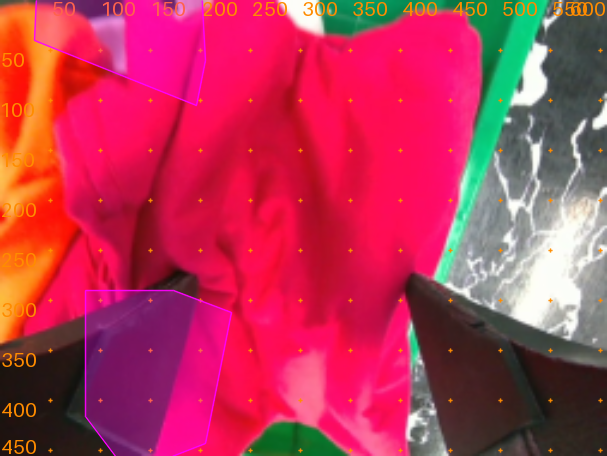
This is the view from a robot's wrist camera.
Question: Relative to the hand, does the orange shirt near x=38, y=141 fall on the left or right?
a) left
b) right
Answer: a

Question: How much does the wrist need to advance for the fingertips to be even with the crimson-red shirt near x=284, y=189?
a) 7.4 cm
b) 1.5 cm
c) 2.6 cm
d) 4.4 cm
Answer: c

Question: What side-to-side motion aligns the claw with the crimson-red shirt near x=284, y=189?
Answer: left by 0.6 cm

